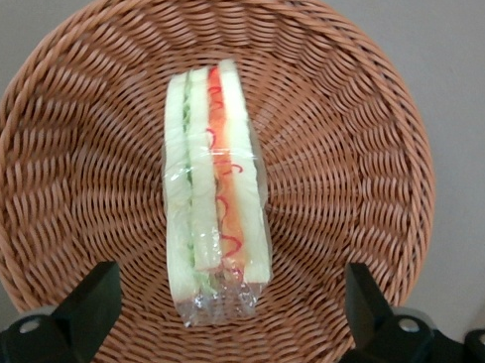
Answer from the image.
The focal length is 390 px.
Gripper needs to line up with the round reddish-brown wicker basket @ 341,101. Right or left?
Right
If the goal is to widen the gap to the sandwich @ 213,190, should the gripper travel up or down in the image?
Down
is the sandwich @ 213,190 left or right of the round reddish-brown wicker basket @ 341,101 in this picture?
Left
On the screen, which way vertically is the sandwich @ 213,190 from the round reddish-brown wicker basket @ 341,101? Up or down?
Down
